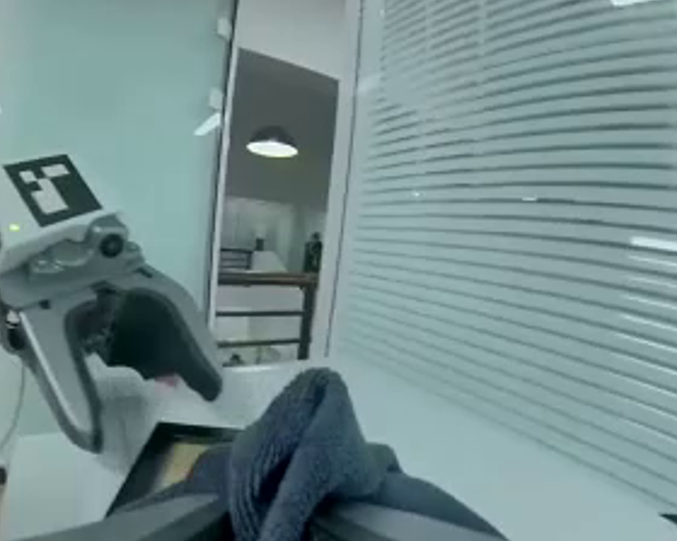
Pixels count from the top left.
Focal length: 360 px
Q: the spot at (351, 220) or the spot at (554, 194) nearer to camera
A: The spot at (554, 194)
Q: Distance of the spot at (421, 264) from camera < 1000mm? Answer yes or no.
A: Yes
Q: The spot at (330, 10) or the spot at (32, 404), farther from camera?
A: The spot at (330, 10)
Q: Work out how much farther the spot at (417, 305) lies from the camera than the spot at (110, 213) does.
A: 398mm
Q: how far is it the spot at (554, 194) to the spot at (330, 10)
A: 1909mm
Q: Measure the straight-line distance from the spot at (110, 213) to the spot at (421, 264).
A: 489mm
